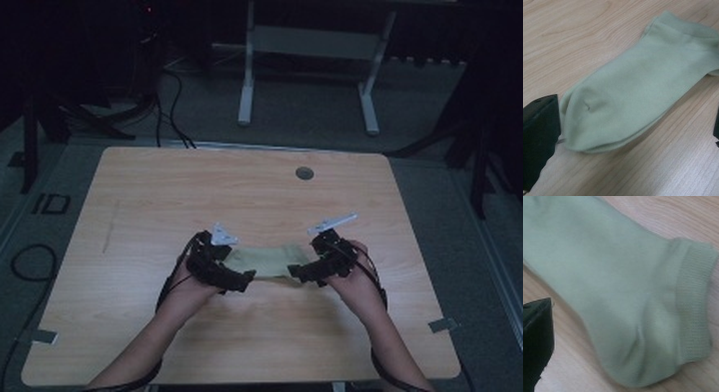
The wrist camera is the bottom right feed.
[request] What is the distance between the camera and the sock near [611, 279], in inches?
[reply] The sock near [611, 279] sits about 6.5 in away.
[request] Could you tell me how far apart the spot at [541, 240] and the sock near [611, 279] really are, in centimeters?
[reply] About 6.5 cm apart.
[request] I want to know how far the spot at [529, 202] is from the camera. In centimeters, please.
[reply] Depth: 19.5 cm.
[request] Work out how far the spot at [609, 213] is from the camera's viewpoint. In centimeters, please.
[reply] Maybe 18.2 cm.
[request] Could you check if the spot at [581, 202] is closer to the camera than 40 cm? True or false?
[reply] True.
